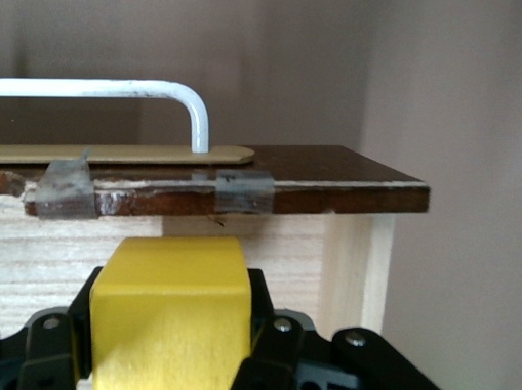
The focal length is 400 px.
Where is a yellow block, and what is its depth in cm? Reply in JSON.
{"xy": [170, 298], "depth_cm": 11.9}
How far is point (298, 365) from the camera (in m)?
0.103
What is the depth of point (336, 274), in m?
0.200
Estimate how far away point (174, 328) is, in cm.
11.9
